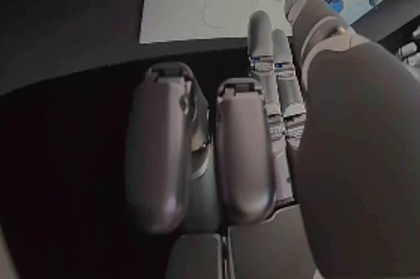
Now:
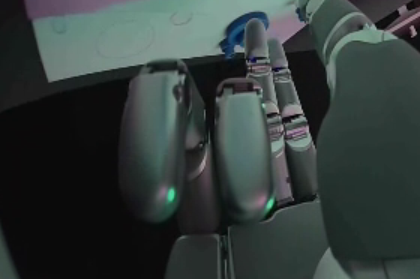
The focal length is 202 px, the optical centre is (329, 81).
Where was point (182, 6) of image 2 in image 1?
out of view
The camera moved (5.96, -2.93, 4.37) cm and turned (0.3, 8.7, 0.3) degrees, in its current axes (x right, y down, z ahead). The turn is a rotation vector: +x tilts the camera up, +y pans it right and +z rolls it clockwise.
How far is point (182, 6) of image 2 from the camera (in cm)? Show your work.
Same point in image 1: out of view, so can't triangulate
Depth ≈ 15.6 cm
